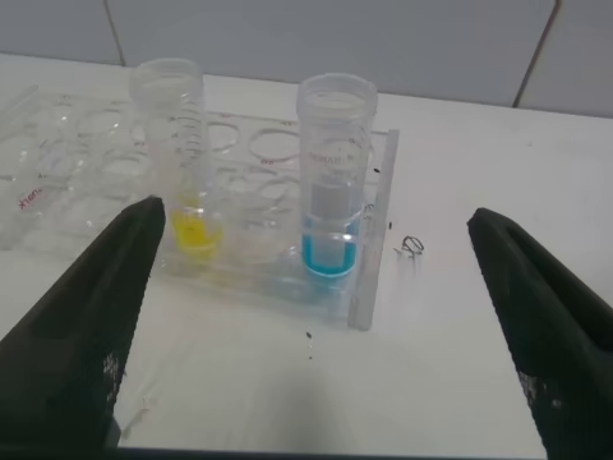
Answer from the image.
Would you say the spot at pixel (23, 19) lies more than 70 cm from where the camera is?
No.
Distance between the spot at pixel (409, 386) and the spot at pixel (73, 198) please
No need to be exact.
25 cm.
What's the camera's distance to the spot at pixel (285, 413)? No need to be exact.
19 cm.
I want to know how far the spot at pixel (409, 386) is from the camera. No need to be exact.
20 cm.
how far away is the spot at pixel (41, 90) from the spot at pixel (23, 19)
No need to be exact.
9 cm.
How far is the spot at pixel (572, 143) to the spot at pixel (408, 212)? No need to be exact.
17 cm.
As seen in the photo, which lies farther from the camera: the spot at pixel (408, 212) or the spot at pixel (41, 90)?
The spot at pixel (41, 90).
